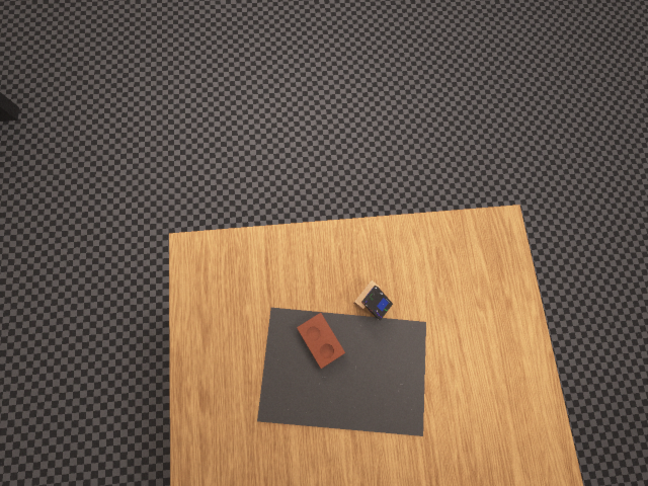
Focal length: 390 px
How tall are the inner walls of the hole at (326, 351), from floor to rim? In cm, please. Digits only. 1.0
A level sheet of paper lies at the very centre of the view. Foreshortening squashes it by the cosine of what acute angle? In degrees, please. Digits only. 14
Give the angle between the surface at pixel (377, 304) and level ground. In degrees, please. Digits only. 37
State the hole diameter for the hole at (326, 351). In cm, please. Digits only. 3.9
